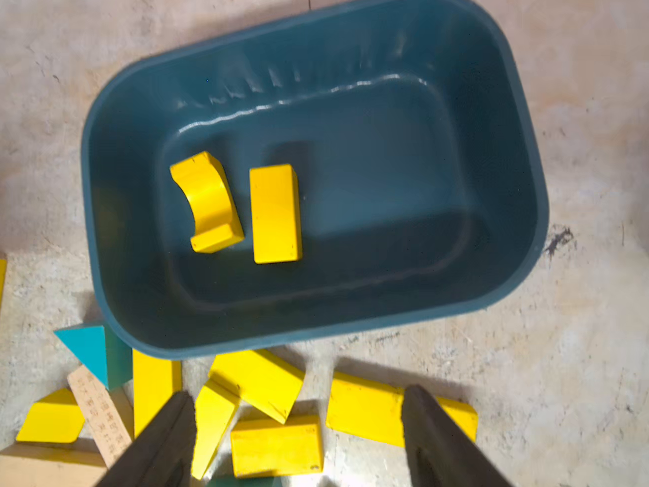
tool tip to the arch along axis - 0.15 m
the arch sideways correction - left by 0.06 m
the short block left-right relation to gripper - left
forward reach from the jaw tips to the short block - 0.13 m
